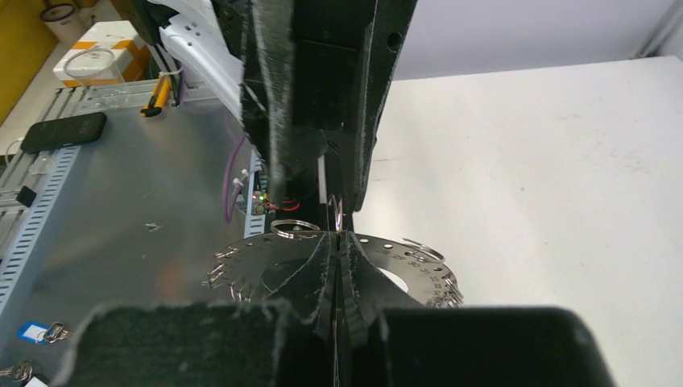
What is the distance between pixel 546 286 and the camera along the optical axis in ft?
1.508

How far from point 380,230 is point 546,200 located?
0.865 feet

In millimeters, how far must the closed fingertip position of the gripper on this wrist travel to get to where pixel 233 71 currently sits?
365

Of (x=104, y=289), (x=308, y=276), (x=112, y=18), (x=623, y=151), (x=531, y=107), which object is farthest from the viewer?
(x=112, y=18)

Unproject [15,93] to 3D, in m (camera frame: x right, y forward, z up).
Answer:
(-1.818, 1.920, 0.574)

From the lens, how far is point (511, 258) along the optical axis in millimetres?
485

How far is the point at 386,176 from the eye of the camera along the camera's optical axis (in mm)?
578

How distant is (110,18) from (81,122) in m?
2.222

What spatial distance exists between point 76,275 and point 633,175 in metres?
0.874

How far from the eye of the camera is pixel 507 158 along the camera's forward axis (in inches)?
23.08

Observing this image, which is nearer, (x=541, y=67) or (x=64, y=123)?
(x=64, y=123)

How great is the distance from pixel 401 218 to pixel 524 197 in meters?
0.197

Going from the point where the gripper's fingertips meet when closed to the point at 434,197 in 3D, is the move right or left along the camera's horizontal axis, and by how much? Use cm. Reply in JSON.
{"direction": "right", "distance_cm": 14.7}

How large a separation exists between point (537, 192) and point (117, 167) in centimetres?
71.7

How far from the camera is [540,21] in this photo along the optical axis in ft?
2.290

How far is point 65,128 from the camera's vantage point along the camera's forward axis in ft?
2.200

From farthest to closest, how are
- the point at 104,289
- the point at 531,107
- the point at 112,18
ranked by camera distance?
the point at 112,18, the point at 531,107, the point at 104,289

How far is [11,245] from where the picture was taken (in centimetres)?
54.0

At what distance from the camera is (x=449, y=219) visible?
1.720ft

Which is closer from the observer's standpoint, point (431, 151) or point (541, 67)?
point (431, 151)

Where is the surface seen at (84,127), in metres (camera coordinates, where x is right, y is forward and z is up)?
(-0.500, 0.667, 0.133)

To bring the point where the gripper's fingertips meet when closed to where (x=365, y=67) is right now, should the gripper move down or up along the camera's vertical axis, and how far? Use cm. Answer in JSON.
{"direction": "up", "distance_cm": 7.8}

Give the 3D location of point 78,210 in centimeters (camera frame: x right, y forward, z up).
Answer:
(-43.8, 57.2, -2.3)

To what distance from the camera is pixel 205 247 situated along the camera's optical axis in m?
0.520

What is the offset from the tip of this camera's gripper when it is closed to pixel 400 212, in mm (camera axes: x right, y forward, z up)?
(91, 387, -7)

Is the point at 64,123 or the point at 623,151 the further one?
the point at 64,123

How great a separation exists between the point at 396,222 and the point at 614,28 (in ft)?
2.151
